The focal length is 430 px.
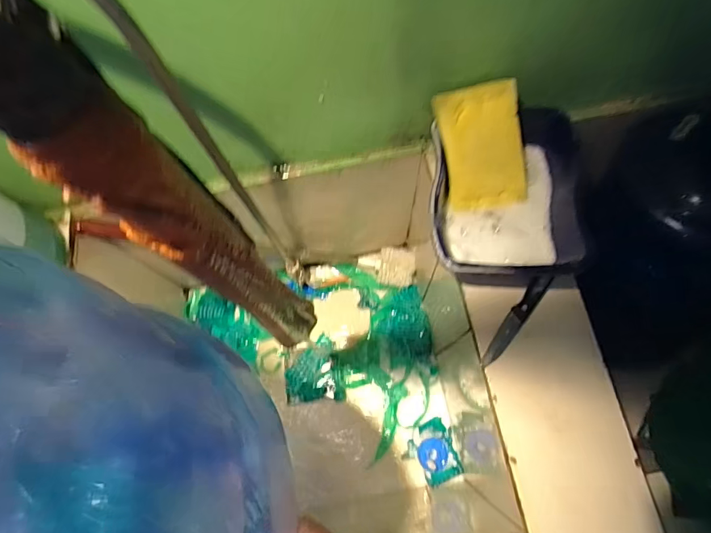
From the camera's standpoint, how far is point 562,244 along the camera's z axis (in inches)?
19.31

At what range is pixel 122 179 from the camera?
5.57 inches

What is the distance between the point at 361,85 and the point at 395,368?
56.0 cm

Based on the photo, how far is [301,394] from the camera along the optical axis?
857 millimetres

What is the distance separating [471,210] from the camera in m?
0.528

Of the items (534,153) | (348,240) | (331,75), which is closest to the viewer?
(331,75)

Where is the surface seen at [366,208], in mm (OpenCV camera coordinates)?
(26, -130, 950)

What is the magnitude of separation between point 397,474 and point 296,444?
0.656ft

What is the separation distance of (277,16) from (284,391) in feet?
2.197

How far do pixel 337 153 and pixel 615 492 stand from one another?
1.677 feet

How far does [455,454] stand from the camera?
31.36 inches

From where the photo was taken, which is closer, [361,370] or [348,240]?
[361,370]

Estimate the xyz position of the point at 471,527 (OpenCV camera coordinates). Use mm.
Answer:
(203, 457, 746)

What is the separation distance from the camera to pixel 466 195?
0.522 meters

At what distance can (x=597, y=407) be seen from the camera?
47.7cm

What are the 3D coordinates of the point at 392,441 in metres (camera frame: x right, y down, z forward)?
(0.072, 0.337, 0.817)

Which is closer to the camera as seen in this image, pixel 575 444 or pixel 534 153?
pixel 575 444

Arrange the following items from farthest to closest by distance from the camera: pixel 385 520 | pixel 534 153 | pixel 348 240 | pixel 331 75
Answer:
pixel 348 240 > pixel 385 520 > pixel 534 153 > pixel 331 75

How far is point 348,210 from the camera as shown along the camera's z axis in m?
0.968

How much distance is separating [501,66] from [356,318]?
1.825 ft

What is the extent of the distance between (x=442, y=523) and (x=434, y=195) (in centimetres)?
60.9

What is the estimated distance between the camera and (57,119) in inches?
4.44
